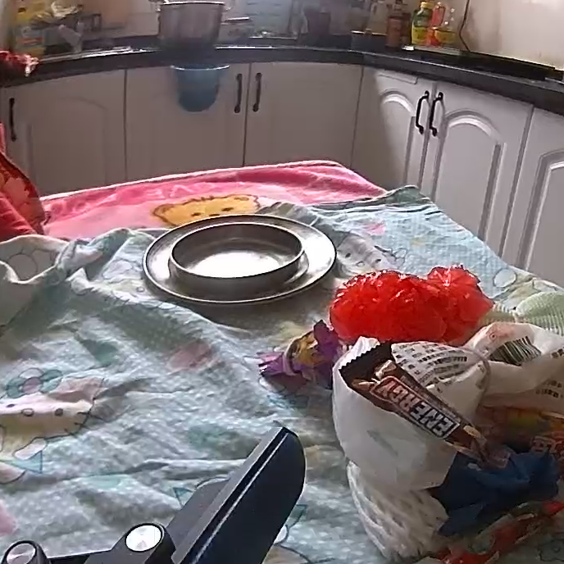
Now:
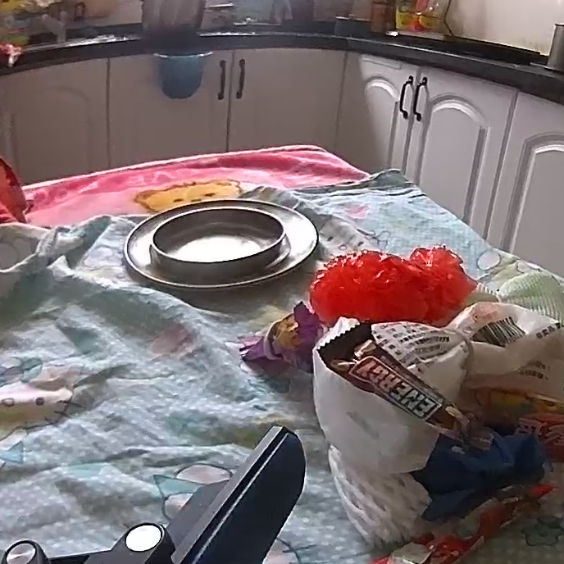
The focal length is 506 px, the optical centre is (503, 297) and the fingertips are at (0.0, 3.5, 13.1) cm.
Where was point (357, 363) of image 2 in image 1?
[378, 382]
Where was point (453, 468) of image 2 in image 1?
[470, 484]
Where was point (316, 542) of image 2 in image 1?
[334, 555]
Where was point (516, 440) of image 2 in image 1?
[532, 458]
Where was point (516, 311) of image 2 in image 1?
[532, 330]
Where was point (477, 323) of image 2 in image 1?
[494, 342]
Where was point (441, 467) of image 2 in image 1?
[458, 484]
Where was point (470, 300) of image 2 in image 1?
[487, 319]
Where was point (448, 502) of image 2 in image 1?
[464, 518]
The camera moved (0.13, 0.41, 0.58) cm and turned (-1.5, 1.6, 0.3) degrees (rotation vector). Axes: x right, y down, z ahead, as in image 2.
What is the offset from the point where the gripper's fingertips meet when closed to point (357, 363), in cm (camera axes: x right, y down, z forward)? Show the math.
Match in image 1: (378, 382)
Lens distortion: small
Without the rotation = (378, 382) rotated by (1.5, -1.6, -0.3) degrees = (364, 370)
Disparity in x = 364 − 357 = 7 px, too small to triangulate
Depth by eye ≈ 21.1 cm
Right of the camera ≈ -6.3 cm
Down from the camera ≈ 2.8 cm
Offset = (right, down, depth) − fingertips = (-6.3, 2.8, 21.1) − (0.0, 3.5, 13.1) = (-6.3, -0.7, 8.0) cm
Between the fingers? no
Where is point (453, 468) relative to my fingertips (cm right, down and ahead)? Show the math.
Match in image 1: (470, 484)
Lens distortion: small
Without the rotation = (470, 484) rotated by (1.5, -1.6, -0.3) degrees = (457, 470)
Disparity in x = 457 − 453 = 4 px, too small to triangulate
Depth by eye ≈ 24.4 cm
Right of the camera ≈ -2.5 cm
Down from the camera ≈ 8.6 cm
Offset = (right, down, depth) − fingertips = (-2.5, 8.6, 24.4) − (0.0, 3.5, 13.1) = (-2.5, 5.1, 11.3) cm
Between the fingers? no
